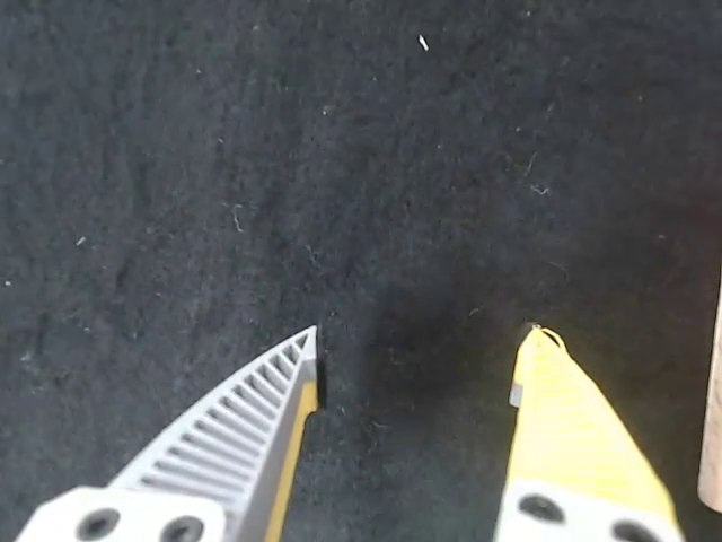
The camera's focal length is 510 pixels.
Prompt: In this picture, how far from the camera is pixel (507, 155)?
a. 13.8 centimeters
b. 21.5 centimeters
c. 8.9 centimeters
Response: a

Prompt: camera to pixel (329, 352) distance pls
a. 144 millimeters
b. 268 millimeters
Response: a

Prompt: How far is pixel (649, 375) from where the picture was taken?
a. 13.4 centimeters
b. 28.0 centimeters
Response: a

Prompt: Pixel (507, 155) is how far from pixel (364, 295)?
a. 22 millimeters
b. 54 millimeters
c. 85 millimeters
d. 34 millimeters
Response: b

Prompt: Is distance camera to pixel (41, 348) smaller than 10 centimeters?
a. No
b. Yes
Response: a

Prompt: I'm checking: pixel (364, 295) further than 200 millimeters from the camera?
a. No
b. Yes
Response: a

